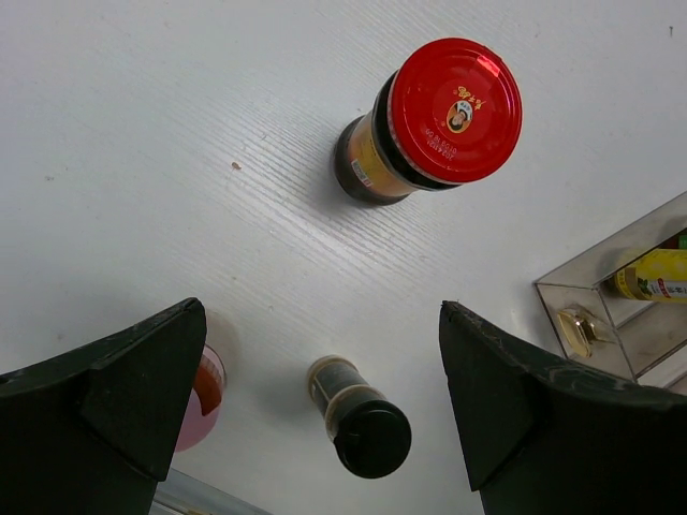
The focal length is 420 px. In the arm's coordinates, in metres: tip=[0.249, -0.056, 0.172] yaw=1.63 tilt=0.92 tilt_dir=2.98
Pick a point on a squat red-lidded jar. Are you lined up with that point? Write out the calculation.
Squat red-lidded jar: pixel (440, 129)
Where the gripper would land if lowered vertically: (269, 285)
Error right in the picture ≈ 0.061 m
Error up in the picture ≈ 0.076 m
Picture right, in the arm's axes = (cos(yaw), sin(yaw)) = (cos(1.63), sin(1.63)) = (-0.059, 0.998)
Picture up, in the arm's axes = (-sin(yaw), cos(yaw)) = (-0.998, -0.059)
Move = error right × picture right + error up × picture up = 0.061 × (-0.059, 0.998) + 0.076 × (-0.998, -0.059) = (-0.079, 0.056) m
New position = tip + move = (0.249, -0.056) + (-0.079, 0.056) = (0.170, 0.000) m
Distance to move = √((-0.079)² + 0.056²) = 0.097 m
Lined up (within 0.02 m)? 0.097 ≥ 0.02, so no
